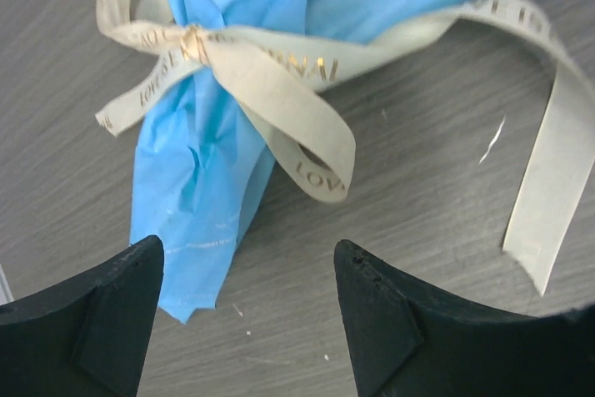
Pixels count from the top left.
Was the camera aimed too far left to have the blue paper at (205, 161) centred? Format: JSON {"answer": "no"}
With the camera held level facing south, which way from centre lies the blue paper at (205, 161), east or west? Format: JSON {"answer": "east"}
